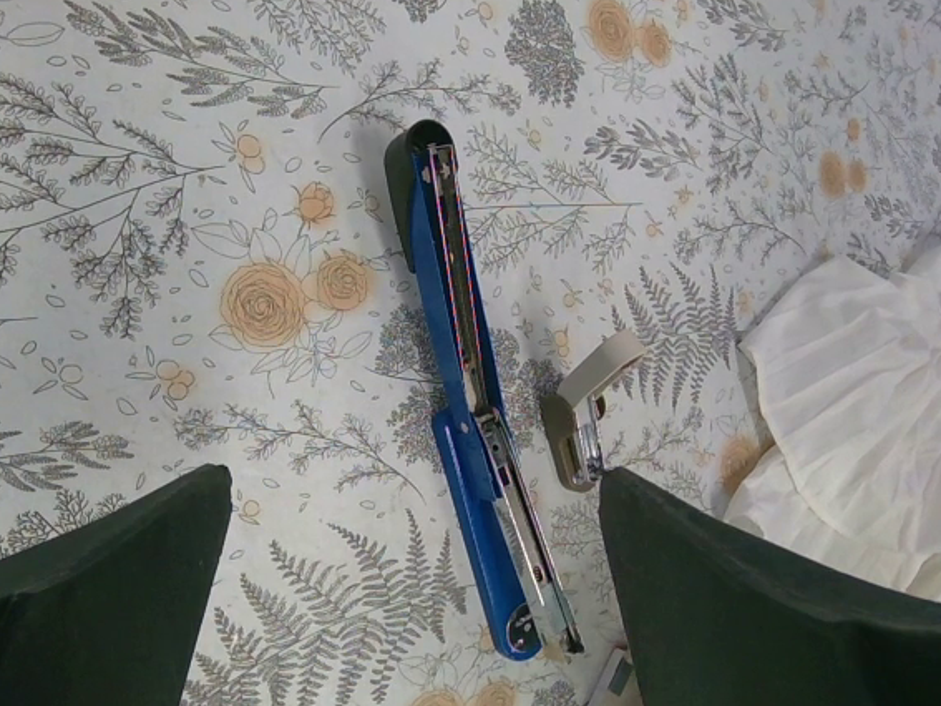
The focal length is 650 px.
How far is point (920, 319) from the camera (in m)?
0.518
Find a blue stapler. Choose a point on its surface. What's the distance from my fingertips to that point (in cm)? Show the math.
Where the fingertips would meet: pixel (410, 477), depth ≈ 14.9 cm
Blue stapler: pixel (525, 602), depth ≈ 35.7 cm
Ahead = object depth − fingertip depth = 35.7 − 14.9 = 20.8 cm
Right of the fingertips ≈ 5.8 cm
Down from the fingertips ≈ 9.6 cm
Straight-line distance = √(ahead² + right² + down²) = √(20.8² + 5.8² + 9.6²) = 23.6 cm
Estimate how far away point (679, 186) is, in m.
0.437
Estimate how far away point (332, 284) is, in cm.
31.2
